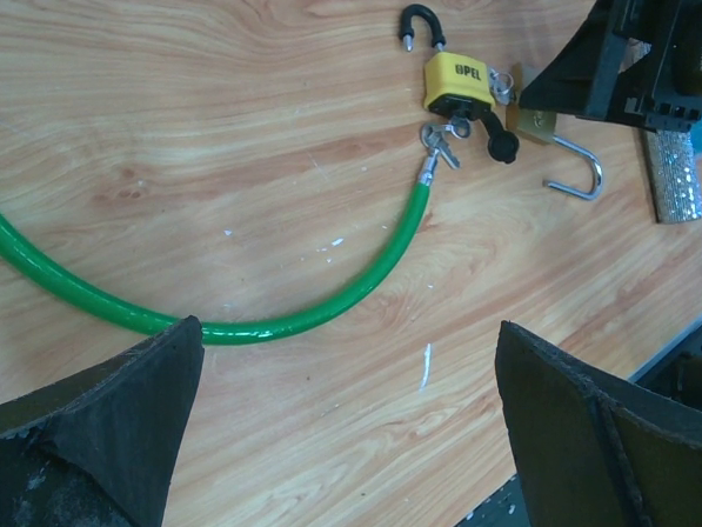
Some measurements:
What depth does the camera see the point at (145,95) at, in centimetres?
26.5 cm.
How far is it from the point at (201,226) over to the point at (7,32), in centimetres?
12.3 cm.
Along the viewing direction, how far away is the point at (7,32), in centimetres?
23.5 cm.
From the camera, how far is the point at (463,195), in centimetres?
38.1 cm.
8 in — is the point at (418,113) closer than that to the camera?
No.
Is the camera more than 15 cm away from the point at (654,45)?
Yes.
